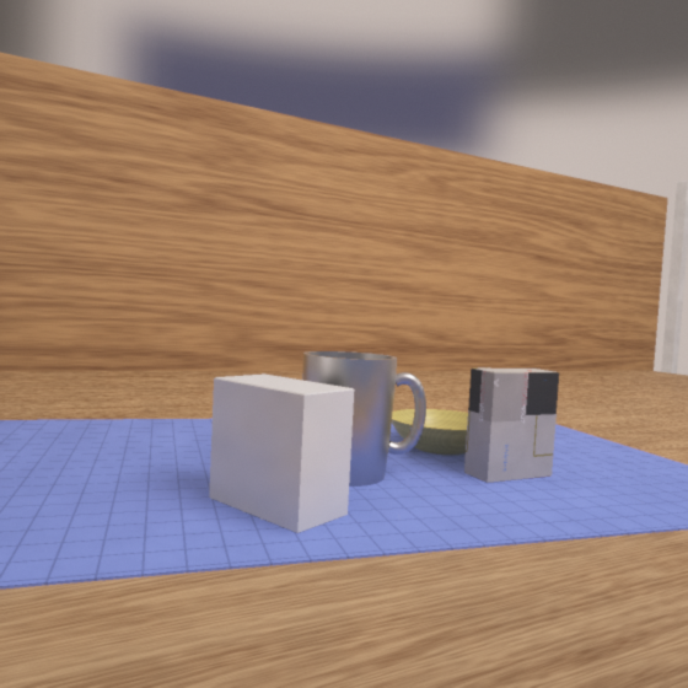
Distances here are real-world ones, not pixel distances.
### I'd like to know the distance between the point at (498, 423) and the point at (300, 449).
roughly 201 millimetres

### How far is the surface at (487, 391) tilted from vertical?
roughly 0°

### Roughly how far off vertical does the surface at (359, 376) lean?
roughly 1°

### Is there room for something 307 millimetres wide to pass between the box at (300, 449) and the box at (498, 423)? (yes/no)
no

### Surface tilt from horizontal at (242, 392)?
roughly 90°

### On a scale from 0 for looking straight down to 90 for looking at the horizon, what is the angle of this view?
roughly 87°

